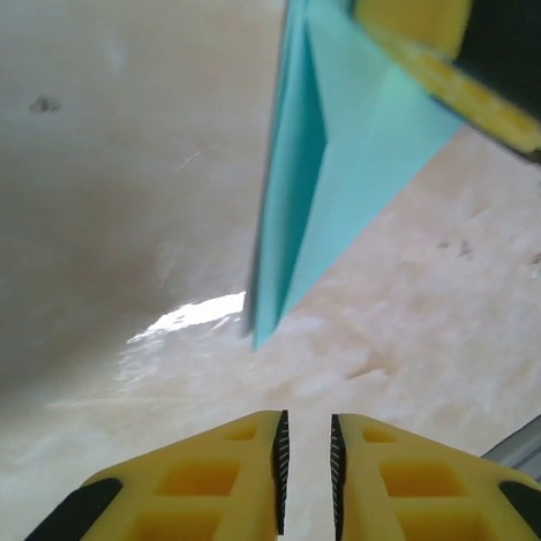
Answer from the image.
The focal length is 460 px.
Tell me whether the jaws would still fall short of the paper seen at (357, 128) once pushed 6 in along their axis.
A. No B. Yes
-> A
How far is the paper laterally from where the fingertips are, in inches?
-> 0.5 in right
